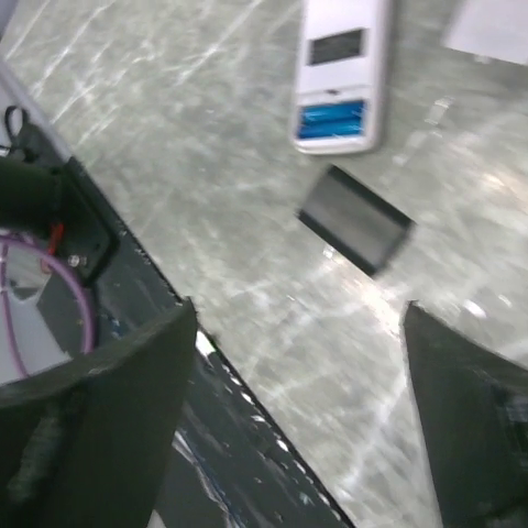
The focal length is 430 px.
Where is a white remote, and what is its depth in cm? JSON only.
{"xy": [341, 72], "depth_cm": 25.0}
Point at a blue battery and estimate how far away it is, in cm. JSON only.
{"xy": [348, 110], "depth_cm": 25.0}
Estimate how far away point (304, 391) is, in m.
0.262
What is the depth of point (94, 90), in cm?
40.0
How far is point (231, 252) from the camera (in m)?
0.300
